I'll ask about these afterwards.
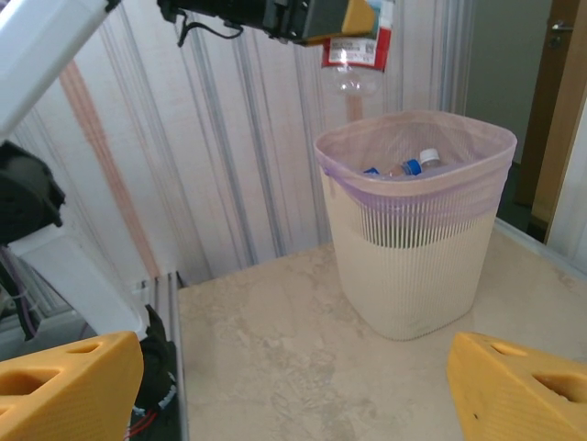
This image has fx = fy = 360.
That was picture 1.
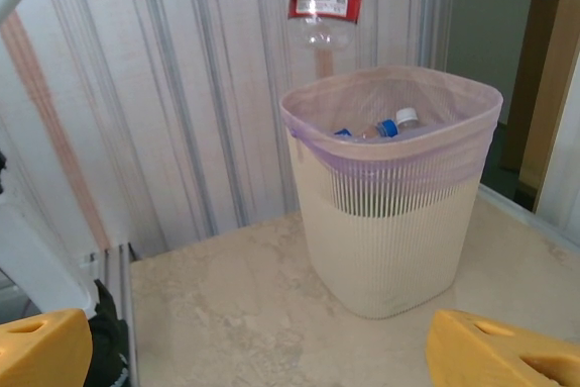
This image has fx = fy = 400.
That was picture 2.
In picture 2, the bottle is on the right.
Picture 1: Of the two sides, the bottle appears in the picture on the right.
